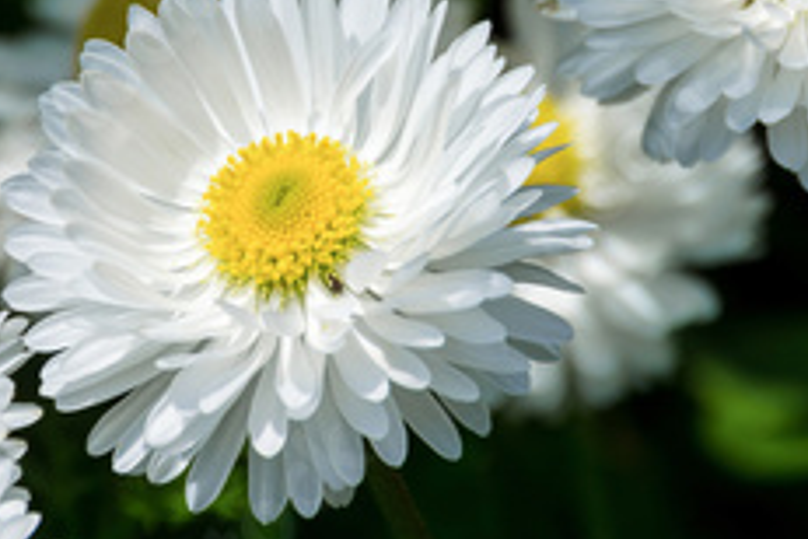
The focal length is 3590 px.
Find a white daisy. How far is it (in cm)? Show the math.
Location: (288, 236)
Opposite edges: (36, 348), (533, 117)
Apparent span = sqrt((533 - 36)^2 + (348 - 117)^2) = 548 px
Actual span ≈ 3.7 cm
Depth = focal length * actual span / apparent span = 3590 * 3.7 / 548 = 24.2 cm
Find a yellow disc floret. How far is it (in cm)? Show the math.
Location: (285, 211)
Opposite edges: (215, 260), (362, 162)
Apparent span = sqrt((362 - 215)^2 + (260 - 162)^2) = 177 px
Actual span ≈ 1.2 cm
Depth = focal length * actual span / apparent span = 3590 * 1.2 / 177 = 24.3 cm
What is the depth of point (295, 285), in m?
0.24
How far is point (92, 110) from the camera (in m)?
0.24
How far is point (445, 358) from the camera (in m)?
0.23
